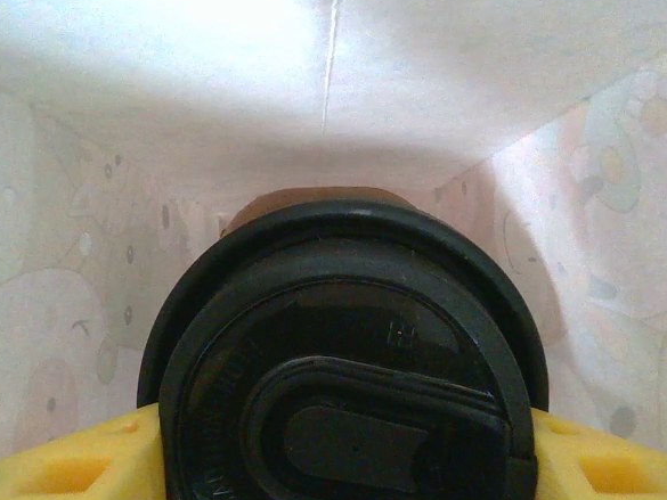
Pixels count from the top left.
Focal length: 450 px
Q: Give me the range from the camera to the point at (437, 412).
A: Looking through the camera, the point at (437, 412) is about 2.9 inches away.
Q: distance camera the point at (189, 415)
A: The depth of the point at (189, 415) is 3.1 inches.
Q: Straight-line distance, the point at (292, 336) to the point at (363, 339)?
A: The vector from the point at (292, 336) to the point at (363, 339) has a length of 0.5 inches.
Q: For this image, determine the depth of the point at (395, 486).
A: From the look of it, the point at (395, 486) is 3.0 inches from the camera.
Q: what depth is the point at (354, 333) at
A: The point at (354, 333) lies at roughly 3.0 inches from the camera.
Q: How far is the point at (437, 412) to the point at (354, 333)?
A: Between the point at (437, 412) and the point at (354, 333), the distance is 0.8 inches.
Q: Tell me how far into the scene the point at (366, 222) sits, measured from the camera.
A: The point at (366, 222) sits 3.3 inches from the camera.
